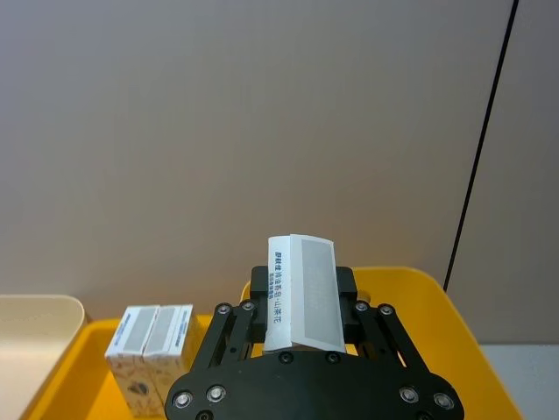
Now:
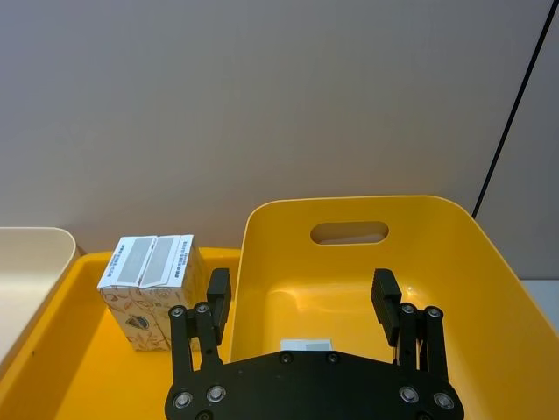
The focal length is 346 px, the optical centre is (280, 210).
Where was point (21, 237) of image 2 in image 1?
[34, 305]
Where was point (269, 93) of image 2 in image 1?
[260, 184]
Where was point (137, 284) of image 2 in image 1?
[141, 352]
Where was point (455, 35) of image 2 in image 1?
[410, 142]
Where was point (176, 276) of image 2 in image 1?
[176, 345]
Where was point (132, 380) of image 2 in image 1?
out of view
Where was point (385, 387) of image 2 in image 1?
on the gripper
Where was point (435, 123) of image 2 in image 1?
[402, 208]
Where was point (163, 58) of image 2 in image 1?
[173, 158]
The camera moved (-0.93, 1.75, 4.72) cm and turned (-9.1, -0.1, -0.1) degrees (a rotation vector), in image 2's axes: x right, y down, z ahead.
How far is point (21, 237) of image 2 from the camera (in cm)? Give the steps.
Same point in image 1: (34, 305)
Lens distortion: small
Without the rotation = (34, 305) rotated by (9.1, 0.1, 0.1) degrees = (42, 247)
Shift in x = 42 - 21 = 21 px
Pixels from centre = 42 - 280 = -238 px
Depth = (focal length * move right - pixels from centre * move ahead) / shift = (346 * (-0.93) - (-238) * 4.72) / 21 = (-321.78 - (-1123.36)) / 21 = 801.58 / 21 = 38.2 cm
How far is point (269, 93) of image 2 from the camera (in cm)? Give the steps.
Same point in image 1: (260, 184)
Lens distortion: small
Without the rotation = (260, 184) rotated by (9.1, 0.1, 0.1) degrees = (260, 128)
Shift in y = 128 - 93 = 35 px
Pixels from centre = 128 - 210 = -82 px
Depth = (focal length * move down - pixels from centre * move ahead) / shift = (346 * 1.75 - (-82) * 4.72) / 35 = (605.5 - (-387.04)) / 35 = 992.54 / 35 = 28.4 cm
